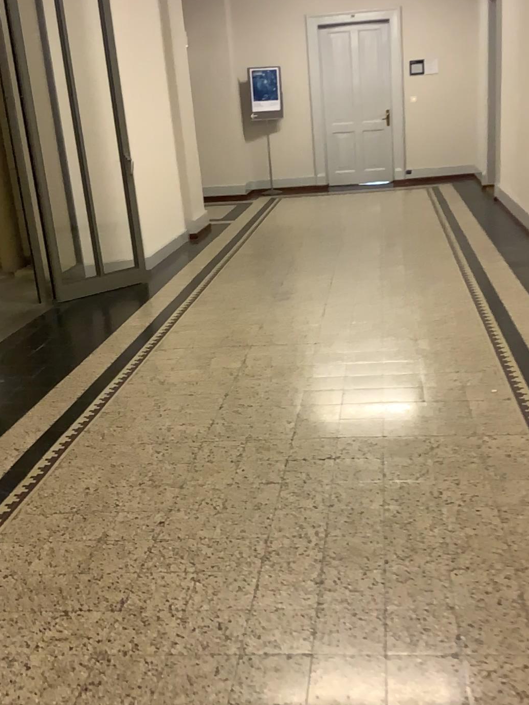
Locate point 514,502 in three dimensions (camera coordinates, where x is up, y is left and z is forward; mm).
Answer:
(-538, -896, 2920)

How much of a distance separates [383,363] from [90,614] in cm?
234

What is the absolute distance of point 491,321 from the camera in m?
4.93

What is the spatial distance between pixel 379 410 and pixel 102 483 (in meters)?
1.31

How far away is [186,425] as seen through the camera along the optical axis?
3864mm

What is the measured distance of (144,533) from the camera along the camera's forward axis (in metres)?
2.96

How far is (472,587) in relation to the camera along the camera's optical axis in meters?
2.46

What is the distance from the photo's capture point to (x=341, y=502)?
305 cm

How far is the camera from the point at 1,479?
136 inches

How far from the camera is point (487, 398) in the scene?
12.7ft

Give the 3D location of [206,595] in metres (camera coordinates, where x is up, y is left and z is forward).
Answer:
(-0.75, 0.18, 2.56)

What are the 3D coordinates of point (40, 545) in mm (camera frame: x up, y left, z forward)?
(-677, 788, 2934)

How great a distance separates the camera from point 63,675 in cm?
226

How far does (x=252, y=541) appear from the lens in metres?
2.84
